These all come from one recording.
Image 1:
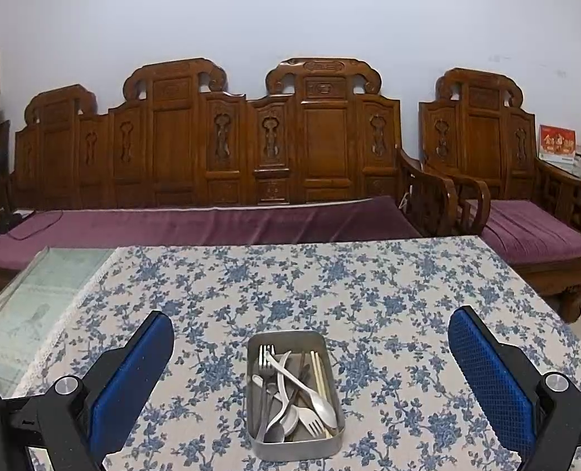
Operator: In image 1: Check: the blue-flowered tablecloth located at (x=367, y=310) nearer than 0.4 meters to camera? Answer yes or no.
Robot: No.
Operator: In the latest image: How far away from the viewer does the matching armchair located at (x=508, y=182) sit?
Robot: Roughly 1.50 meters.
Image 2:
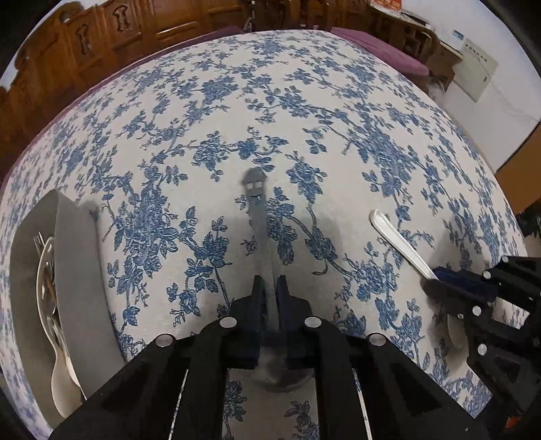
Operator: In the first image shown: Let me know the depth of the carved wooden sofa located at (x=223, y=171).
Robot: Roughly 1.52 meters.
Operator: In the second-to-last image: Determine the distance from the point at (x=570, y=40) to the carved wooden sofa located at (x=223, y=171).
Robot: Roughly 2.13 meters.
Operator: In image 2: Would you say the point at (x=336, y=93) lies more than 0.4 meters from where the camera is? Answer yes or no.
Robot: No.
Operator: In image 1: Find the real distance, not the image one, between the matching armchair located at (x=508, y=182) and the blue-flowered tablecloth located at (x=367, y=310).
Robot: Roughly 1.35 meters.
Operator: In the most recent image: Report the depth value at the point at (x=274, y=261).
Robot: Roughly 0.14 meters.
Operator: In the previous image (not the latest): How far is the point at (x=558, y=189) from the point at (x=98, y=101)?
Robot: Roughly 2.36 meters.
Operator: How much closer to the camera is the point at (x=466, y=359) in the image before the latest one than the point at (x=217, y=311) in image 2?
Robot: 0.03 meters.
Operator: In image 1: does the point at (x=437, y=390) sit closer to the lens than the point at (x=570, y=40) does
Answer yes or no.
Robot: Yes.
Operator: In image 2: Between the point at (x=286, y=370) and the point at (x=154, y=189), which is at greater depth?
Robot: The point at (x=154, y=189).
